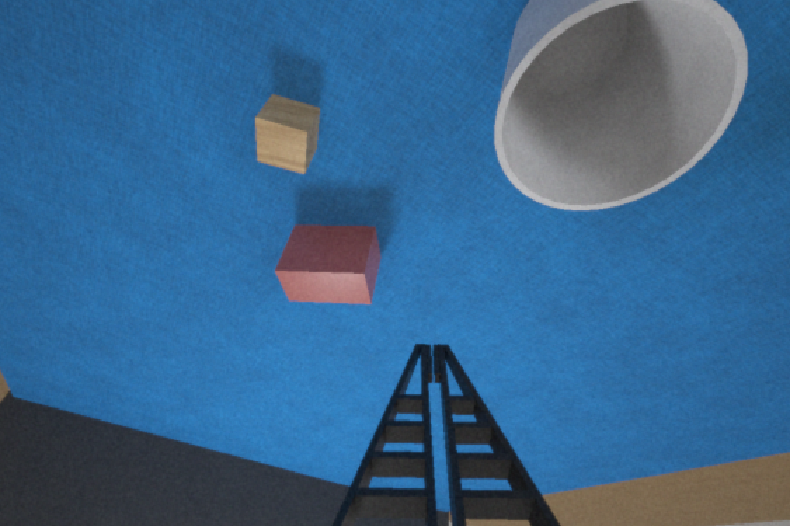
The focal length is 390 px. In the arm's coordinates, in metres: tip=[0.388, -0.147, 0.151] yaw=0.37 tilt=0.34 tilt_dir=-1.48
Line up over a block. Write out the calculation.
Block: at (286, 133)
Where the gripper would land: (448, 124)
Gap right in the picture ~ -0.094 m
Gap up in the picture ~ 0.004 m
Picture right, in the arm's axes = (cos(yaw), sin(yaw)) = (cos(0.37), sin(0.37)) = (0.932, 0.362)
Picture up, in the arm's axes = (-sin(yaw), cos(yaw)) = (-0.362, 0.932)
Move = gap right * picture right + gap up * picture up = -0.094 * (0.932, 0.362) + 0.004 * (-0.362, 0.932) = (-0.089, -0.030) m
New position = tip + move = (0.388, -0.147) + (-0.089, -0.030) = (0.299, -0.177) m
Length of the move = sqrt((-0.089)**2 + (-0.030)**2) = 0.094 m
Lined up to begin with (within 0.02 m)? 0.094 >= 0.02, so no
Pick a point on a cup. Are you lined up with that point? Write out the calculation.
Cup: at (615, 89)
Where the gripper would land: (448, 124)
Gap right in the picture ~ 0.082 m
Gap up in the picture ~ 0.037 m
Picture right, in the arm's axes = (cos(yaw), sin(yaw)) = (cos(0.37), sin(0.37)) = (0.932, 0.362)
Picture up, in the arm's axes = (-sin(yaw), cos(yaw)) = (-0.362, 0.932)
Move = gap right * picture right + gap up * picture up = 0.082 * (0.932, 0.362) + 0.037 * (-0.362, 0.932) = (0.063, 0.064) m
New position = tip + move = (0.388, -0.147) + (0.063, 0.064) = (0.451, -0.083) m
Length of the move = sqrt(0.063**2 + 0.064**2) = 0.090 m
Lined up (within 0.02 m)? 0.090 >= 0.02, so no
